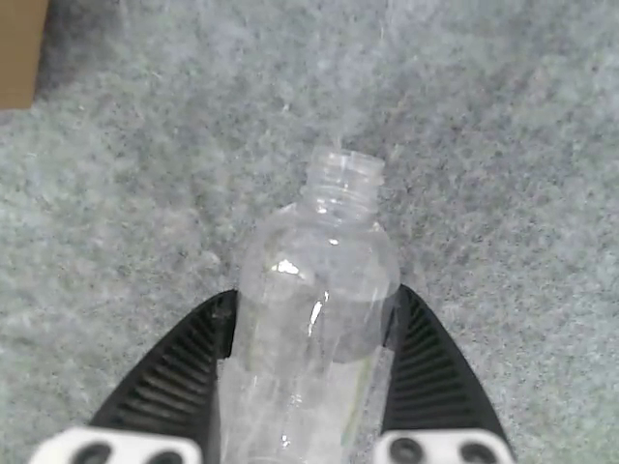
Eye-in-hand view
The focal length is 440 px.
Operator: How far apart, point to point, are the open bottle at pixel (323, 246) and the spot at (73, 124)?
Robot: 3.4 inches
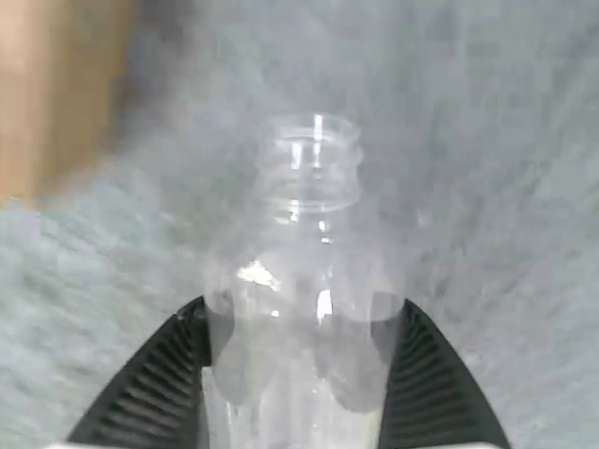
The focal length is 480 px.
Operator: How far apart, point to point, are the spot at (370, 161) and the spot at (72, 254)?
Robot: 4.5 inches
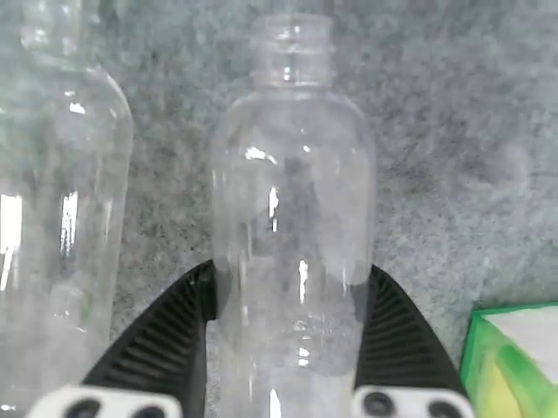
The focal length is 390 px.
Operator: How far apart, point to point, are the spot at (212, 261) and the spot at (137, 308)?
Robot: 1.5 inches
